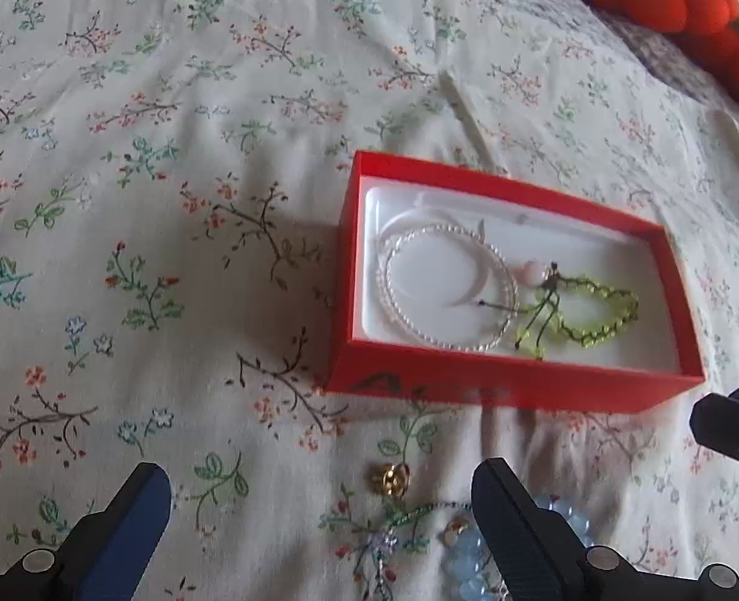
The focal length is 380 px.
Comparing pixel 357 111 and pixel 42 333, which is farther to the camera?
pixel 357 111

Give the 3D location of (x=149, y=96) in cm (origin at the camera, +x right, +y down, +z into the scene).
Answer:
(-14.4, -14.2, 26.1)

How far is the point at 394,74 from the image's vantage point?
1.139 feet

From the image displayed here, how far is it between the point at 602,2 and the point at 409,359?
825mm

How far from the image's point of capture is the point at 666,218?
327 mm

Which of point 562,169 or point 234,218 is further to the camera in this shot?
point 562,169

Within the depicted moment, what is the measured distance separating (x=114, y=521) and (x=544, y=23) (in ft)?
1.729

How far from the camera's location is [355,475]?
0.182m

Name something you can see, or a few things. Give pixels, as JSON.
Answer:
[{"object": "clear bracelet", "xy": [449, 289]}]

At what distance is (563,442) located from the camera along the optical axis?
0.685 ft

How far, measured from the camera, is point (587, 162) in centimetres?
33.9

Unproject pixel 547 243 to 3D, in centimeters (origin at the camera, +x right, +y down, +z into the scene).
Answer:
(9.0, -3.0, 21.8)

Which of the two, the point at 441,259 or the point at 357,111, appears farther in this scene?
the point at 357,111

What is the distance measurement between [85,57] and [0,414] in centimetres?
30.3

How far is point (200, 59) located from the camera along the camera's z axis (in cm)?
30.6

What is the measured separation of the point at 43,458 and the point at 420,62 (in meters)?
0.386

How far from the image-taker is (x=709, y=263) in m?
0.321

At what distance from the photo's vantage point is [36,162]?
0.677ft
